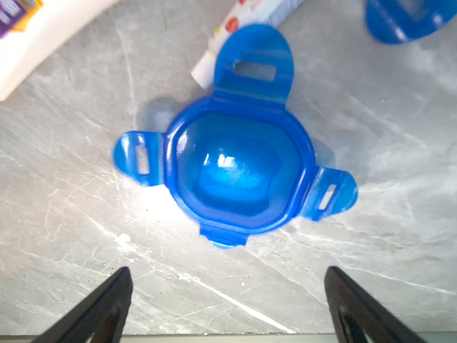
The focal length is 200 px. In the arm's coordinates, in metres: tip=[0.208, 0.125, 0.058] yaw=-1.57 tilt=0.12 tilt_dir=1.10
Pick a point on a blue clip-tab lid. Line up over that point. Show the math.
Blue clip-tab lid: at (239, 170)
Spot straight below the gripper: (235, 228)
Error right in the image ≈ 0.002 m
Error up in the image ≈ 0.038 m
Image right, in the arm's axes = (cos(yaw), sin(yaw)) = (cos(-1.57), sin(-1.57)) = (0.001, -1.000)
Image up, in the arm's axes = (-sin(yaw), cos(yaw)) = (1.000, 0.001)
Move = error right × image right + error up × image up = 0.002 × (0.001, -1.000) + 0.038 × (1.000, 0.001) = (0.038, -0.002) m
New position = tip + move = (0.208, 0.125) + (0.038, -0.002) = (0.246, 0.123) m
Length of the move = √(0.038² + (-0.002)²) = 0.038 m
Lined up already (within 0.02 m)? 0.038 ≥ 0.02, so no
